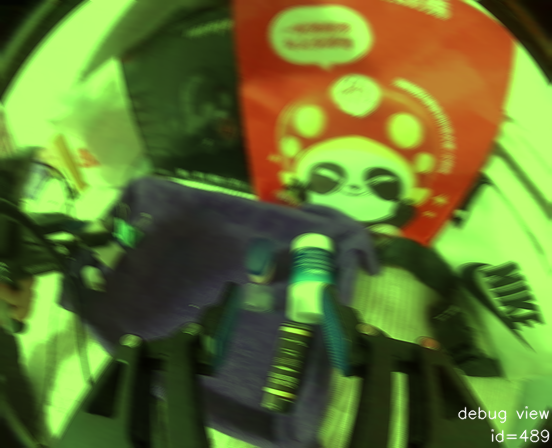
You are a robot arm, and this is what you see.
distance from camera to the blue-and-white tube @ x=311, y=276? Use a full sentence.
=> The blue-and-white tube @ x=311, y=276 is at a depth of 16.8 cm.
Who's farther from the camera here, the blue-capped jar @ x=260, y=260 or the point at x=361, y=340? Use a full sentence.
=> As for the blue-capped jar @ x=260, y=260 and the point at x=361, y=340, the farther away is the blue-capped jar @ x=260, y=260.
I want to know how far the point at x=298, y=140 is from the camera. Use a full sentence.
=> The point at x=298, y=140 lies at roughly 17.7 cm from the camera.
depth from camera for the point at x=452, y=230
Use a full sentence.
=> In this image, the depth of the point at x=452, y=230 is roughly 17.3 cm.
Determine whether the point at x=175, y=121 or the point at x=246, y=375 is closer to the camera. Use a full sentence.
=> Of the point at x=175, y=121 and the point at x=246, y=375, the shallower in depth is the point at x=246, y=375.
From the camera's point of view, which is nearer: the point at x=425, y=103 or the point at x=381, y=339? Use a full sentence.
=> In the depth comparison of the point at x=425, y=103 and the point at x=381, y=339, the closer one is the point at x=381, y=339.
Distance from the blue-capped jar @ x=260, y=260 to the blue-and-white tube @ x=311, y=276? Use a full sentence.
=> The straight-line distance between the blue-and-white tube @ x=311, y=276 and the blue-capped jar @ x=260, y=260 is 4.5 cm.
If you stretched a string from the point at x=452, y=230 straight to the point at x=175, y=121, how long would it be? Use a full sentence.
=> The segment joining the point at x=452, y=230 and the point at x=175, y=121 has a length of 35.5 cm.
